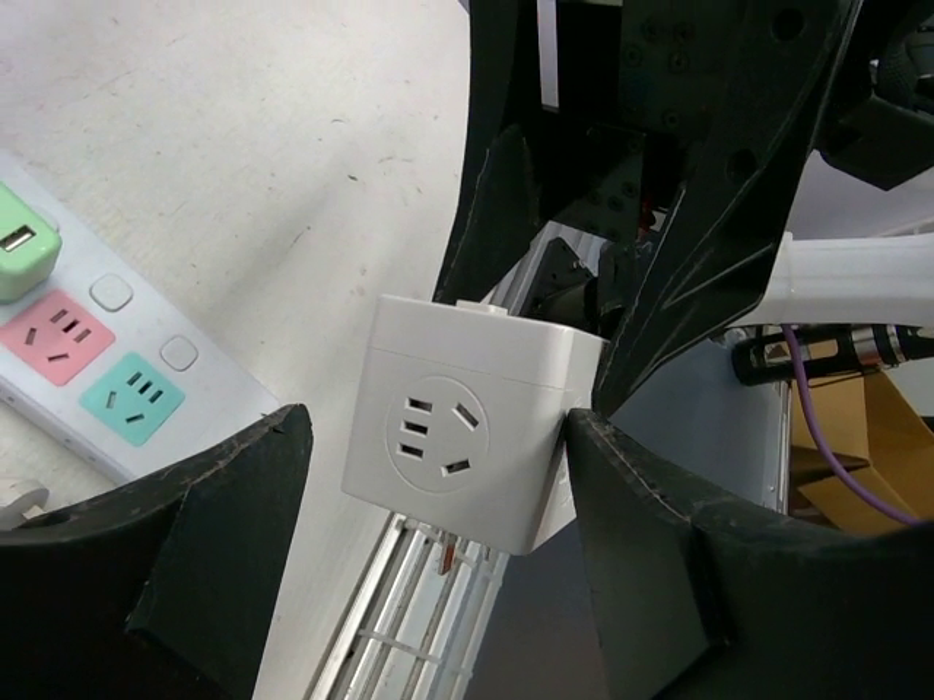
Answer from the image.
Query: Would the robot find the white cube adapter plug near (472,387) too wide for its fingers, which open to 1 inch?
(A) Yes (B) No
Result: A
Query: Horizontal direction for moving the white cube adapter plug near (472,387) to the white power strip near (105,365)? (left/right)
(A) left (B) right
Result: A
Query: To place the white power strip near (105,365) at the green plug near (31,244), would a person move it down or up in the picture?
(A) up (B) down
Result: A
